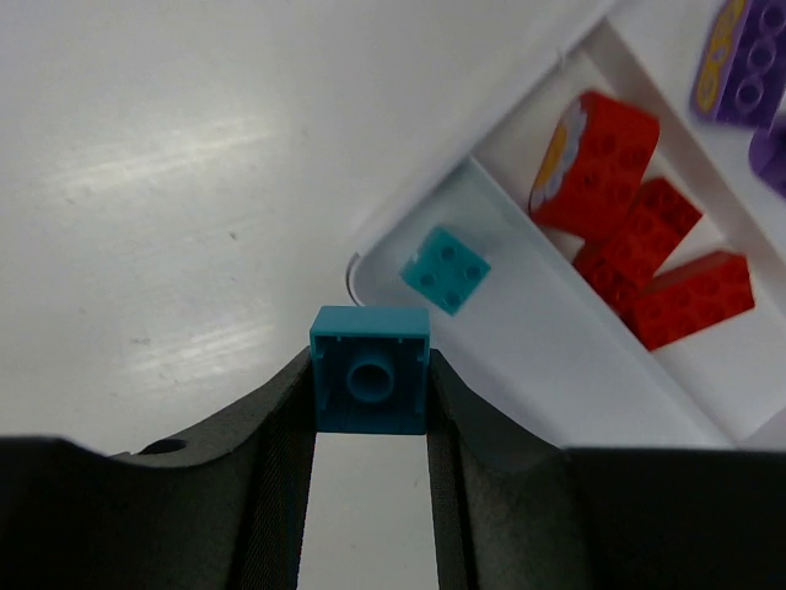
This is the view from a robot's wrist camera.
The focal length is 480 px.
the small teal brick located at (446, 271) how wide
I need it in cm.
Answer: 3.3 cm.
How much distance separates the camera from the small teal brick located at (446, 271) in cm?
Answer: 22.9 cm.
